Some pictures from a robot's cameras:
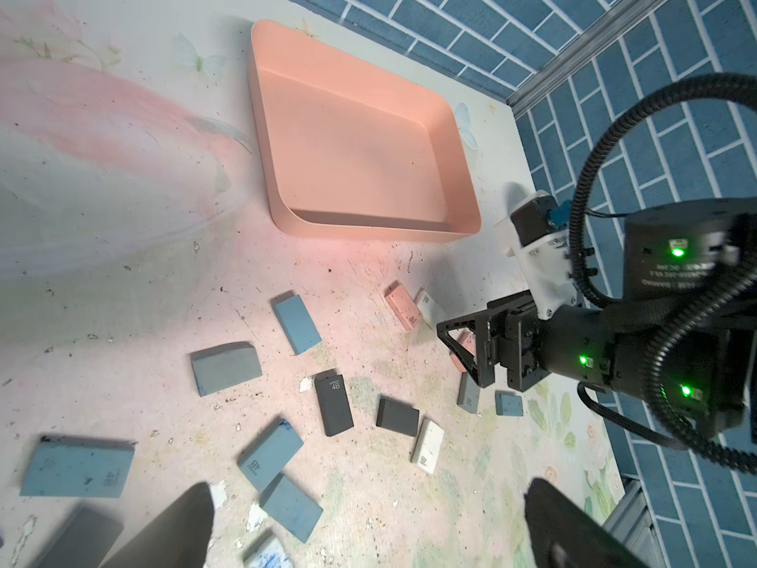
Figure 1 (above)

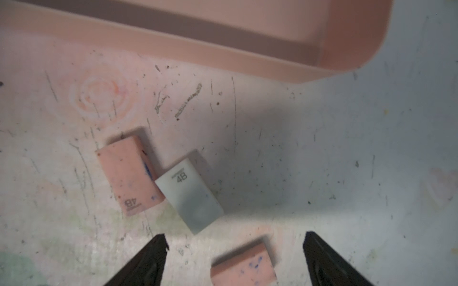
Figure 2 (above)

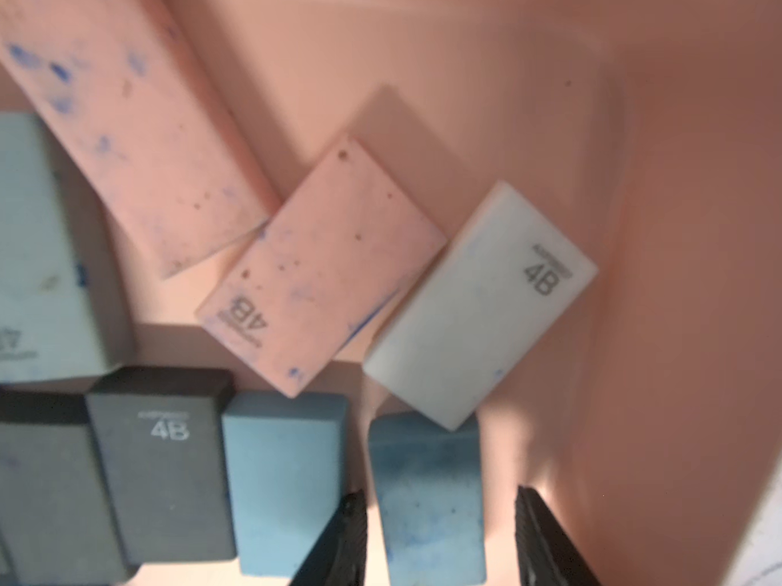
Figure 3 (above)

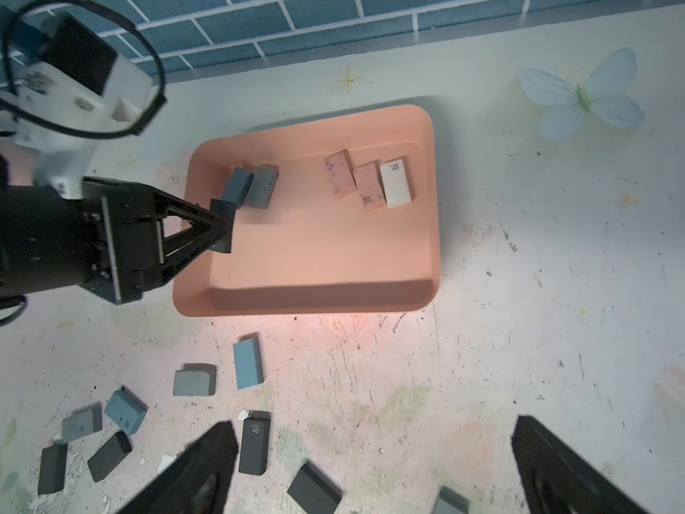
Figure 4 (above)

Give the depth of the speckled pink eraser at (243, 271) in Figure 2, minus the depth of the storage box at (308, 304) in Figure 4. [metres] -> -0.191 m
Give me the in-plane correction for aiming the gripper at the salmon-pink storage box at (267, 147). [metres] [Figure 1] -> left: 0.088 m; up: 0.077 m
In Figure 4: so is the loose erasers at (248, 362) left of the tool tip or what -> yes
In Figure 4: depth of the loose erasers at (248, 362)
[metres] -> 0.301 m
